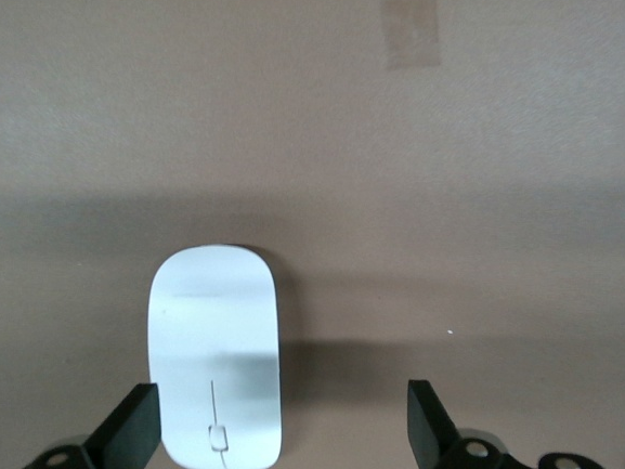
**Question:** From where this photo was taken, how far away is the mouse at pixel x=216, y=359, in cm? Roughly is fine.
**Answer:** 18 cm

**Question:** I need to know: is the spot at pixel x=126, y=230 over 46 cm from the camera? Answer yes or no.
**Answer:** no

**Question:** How far does the spot at pixel x=419, y=290 lie from the point of view of this shot, in cm? Roughly is fine.
**Answer:** 20 cm

**Question:** Please tell me the depth of the spot at pixel x=139, y=148 as seen from the camera. [cm] Roughly is fine.
**Answer:** 19 cm

